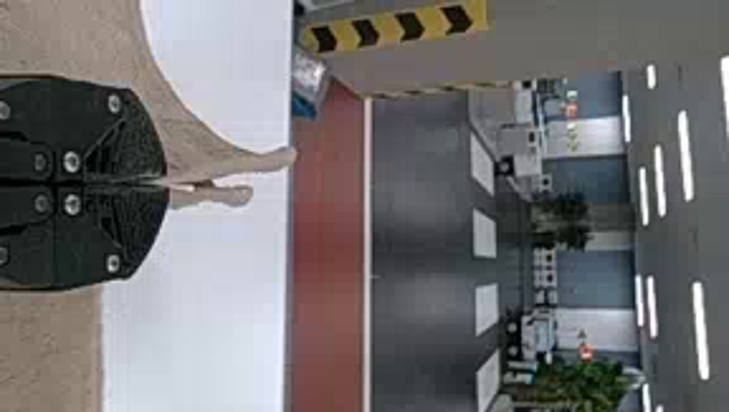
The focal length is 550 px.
What distance is point 593,248 from the camera at?
Answer:
45.9ft
Which one is farther, camera-wise: point 656,44 or point 350,377?
Answer:
point 350,377
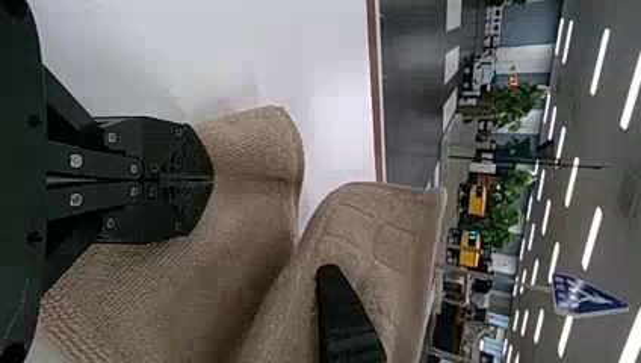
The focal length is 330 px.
What distance is point 473,73 from the camera at?
Answer:
28.3ft
Which one is farther, camera-wise: point 602,344 or point 602,58?
Answer:
point 602,58
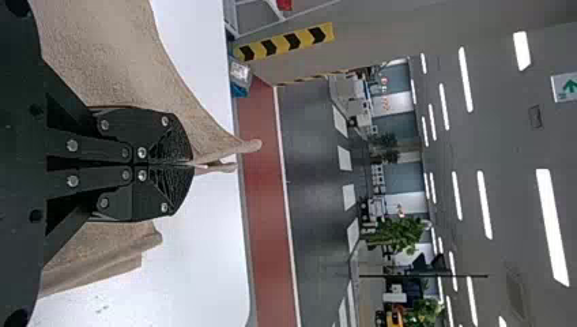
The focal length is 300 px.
What distance is point 523,215 from the camera at?
Answer:
13.3ft
Which one is farther, camera-wise: point 120,270 or point 505,184?
Answer:
point 505,184
